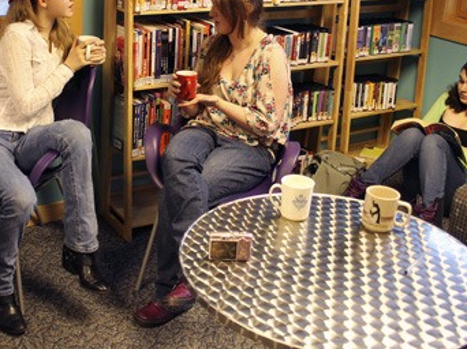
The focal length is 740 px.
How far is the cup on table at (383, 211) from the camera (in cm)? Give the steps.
Opposite edges: (361, 209), (412, 209)
Physical size ≈ 13.6 cm
Size in the image = 412 - 361 = 51 px
Distance from the camera = focal length × physical size / size in the image = 740 × 13.6 / 51 = 197.3 cm
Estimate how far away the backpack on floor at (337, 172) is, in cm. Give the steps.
Opposite edges: (343, 153), (316, 192)
Physical size ≈ 22.5 cm
Size in the image = √((343 - 316)² + (192 - 153)²) = 47 px
Distance from the camera = focal length × physical size / size in the image = 740 × 22.5 / 47 = 354.3 cm
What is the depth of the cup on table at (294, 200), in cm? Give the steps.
Opposite edges: (292, 173), (292, 221)
Physical size ≈ 13.1 cm
Size in the image = 221 - 173 = 48 px
Distance from the camera = focal length × physical size / size in the image = 740 × 13.1 / 48 = 202.0 cm
